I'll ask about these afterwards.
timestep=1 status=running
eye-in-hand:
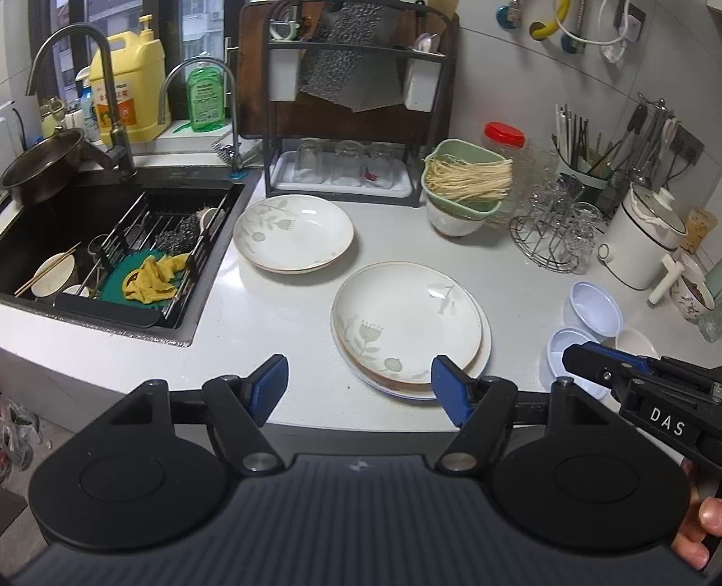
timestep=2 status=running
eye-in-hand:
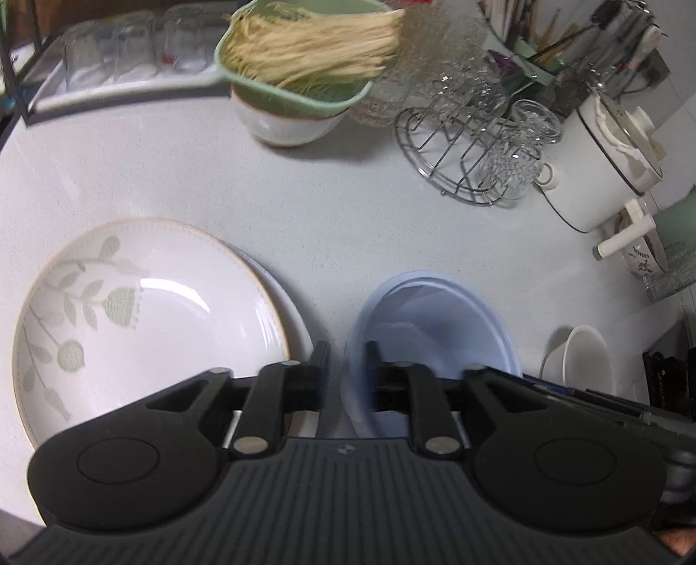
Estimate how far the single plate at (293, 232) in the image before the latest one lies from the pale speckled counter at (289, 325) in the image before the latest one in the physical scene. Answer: About 0.178 metres
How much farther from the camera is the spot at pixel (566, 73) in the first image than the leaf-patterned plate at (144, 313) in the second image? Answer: 0.346 metres
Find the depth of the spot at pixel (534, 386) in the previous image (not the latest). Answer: About 0.389 metres
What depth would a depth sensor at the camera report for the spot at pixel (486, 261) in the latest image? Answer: About 0.321 metres
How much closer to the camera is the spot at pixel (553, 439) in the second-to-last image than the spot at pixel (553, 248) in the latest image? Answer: 0.316 metres
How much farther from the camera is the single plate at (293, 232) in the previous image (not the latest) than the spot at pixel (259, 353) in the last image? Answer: 0.348 metres
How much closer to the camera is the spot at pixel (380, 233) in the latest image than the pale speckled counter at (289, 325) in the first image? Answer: 0.123 metres
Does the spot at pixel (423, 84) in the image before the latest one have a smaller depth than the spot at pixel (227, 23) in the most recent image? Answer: No
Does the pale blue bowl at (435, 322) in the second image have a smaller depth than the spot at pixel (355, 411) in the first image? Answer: Yes
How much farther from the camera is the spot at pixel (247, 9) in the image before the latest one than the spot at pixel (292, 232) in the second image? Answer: 0.176 metres
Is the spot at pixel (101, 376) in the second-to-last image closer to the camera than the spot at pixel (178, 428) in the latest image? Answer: No
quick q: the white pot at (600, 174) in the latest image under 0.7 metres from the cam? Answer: Yes
